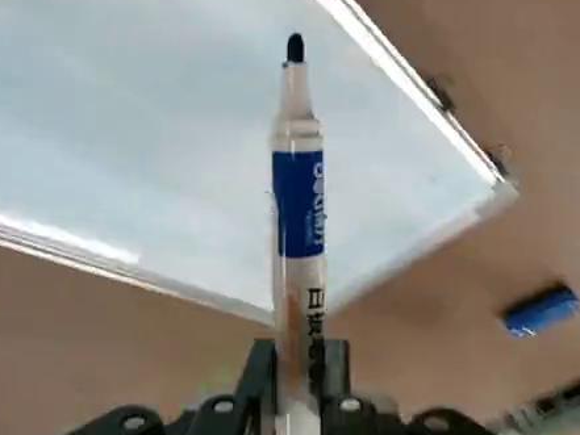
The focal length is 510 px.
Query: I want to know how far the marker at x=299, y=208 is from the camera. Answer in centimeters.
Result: approx. 12.8 cm
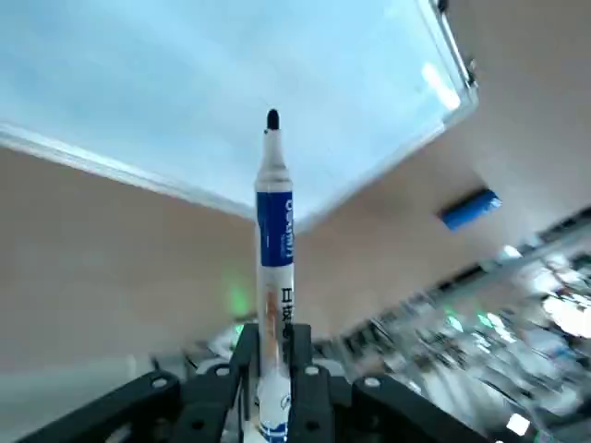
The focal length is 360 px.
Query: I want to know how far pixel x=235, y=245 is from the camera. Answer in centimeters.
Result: approx. 53.3 cm
